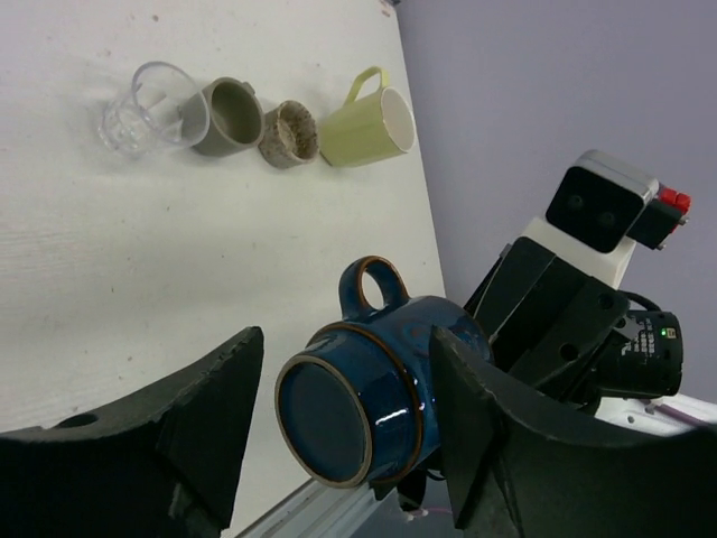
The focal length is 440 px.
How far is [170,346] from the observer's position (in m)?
0.378

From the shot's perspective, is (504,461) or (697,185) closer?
(504,461)

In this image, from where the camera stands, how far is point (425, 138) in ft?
2.931

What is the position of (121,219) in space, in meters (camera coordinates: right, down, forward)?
(-0.202, -0.044, 0.358)

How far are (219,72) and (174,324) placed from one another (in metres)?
0.272

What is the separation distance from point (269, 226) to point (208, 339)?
0.480 ft

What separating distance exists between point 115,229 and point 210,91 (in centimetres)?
14.6

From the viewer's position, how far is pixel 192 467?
92mm

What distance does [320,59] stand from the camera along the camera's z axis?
61.8cm

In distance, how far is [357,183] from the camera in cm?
65.3

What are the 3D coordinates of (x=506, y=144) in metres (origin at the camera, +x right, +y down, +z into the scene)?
(0.264, -0.239, 0.811)

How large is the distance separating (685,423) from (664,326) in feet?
0.499

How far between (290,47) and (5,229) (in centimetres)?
40.6

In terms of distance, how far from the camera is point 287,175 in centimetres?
52.8

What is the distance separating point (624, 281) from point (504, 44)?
0.474 meters

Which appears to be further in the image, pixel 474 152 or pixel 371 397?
pixel 474 152

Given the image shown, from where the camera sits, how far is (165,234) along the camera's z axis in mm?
388

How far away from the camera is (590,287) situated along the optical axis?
21.9 centimetres

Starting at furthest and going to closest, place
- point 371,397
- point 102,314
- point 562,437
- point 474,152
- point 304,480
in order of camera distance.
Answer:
1. point 474,152
2. point 304,480
3. point 102,314
4. point 371,397
5. point 562,437

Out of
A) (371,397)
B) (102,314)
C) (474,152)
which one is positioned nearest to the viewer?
(371,397)

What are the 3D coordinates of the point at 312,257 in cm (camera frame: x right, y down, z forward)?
(-6.7, -1.9, 54.5)

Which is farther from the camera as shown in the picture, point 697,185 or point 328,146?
point 697,185

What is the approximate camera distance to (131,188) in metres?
0.369
